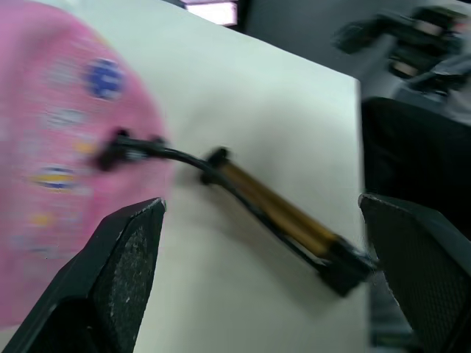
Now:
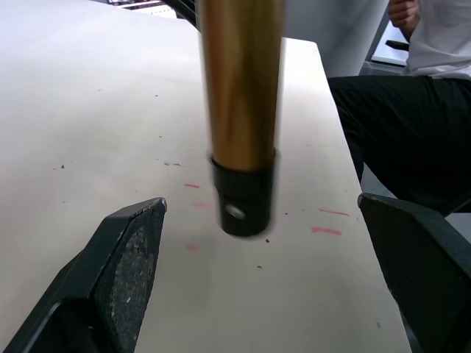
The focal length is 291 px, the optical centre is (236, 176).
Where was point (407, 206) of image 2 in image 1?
on the gripper
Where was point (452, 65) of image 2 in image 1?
out of view
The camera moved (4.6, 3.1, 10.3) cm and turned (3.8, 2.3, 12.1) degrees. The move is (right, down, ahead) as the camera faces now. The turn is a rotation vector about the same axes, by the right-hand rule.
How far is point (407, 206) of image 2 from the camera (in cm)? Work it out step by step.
Match in image 1: it moves with the camera, so can't triangulate
Depth by eye ≈ 8.1 cm
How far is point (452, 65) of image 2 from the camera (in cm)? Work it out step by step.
Match in image 1: out of view, so can't triangulate
Depth by eye ≈ 73.8 cm
